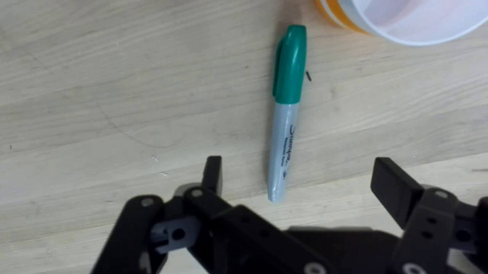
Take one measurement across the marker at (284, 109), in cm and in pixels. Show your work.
True size ≈ 13.4 cm
Opposite edges: (276, 201), (293, 25)
Size in the image = √((293 - 276)² + (201 - 25)²) = 177 px
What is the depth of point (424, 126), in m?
0.219
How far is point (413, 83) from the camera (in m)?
0.206
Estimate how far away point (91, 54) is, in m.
0.202
